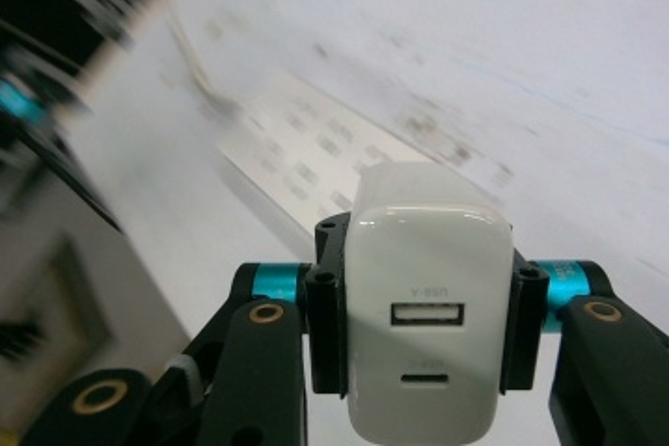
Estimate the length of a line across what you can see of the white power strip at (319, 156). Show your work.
Actual size ≈ 8.7 cm
Edges: (286, 210), (350, 109)
Size in the image = √((350 - 286)² + (210 - 109)²) = 120 px
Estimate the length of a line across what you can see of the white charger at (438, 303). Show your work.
Actual size ≈ 3.0 cm
Edges: (347, 303), (507, 303)
Size in the image = 507 - 347 = 160 px
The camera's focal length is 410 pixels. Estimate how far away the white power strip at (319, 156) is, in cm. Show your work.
Distance from the camera = focal length · actual size / size in the image = 410 · 8.7 / 120 = 29.7 cm
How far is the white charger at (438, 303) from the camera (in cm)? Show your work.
Distance from the camera = focal length · actual size / size in the image = 410 · 3.0 / 160 = 7.7 cm
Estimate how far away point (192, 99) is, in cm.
42.8
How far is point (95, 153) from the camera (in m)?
0.475
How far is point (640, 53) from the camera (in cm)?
24.8
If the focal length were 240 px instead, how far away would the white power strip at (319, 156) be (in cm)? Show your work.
Distance from the camera = focal length · actual size / size in the image = 240 · 8.7 / 120 = 17.4 cm
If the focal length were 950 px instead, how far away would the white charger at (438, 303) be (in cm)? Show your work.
Distance from the camera = focal length · actual size / size in the image = 950 · 3.0 / 160 = 17.8 cm
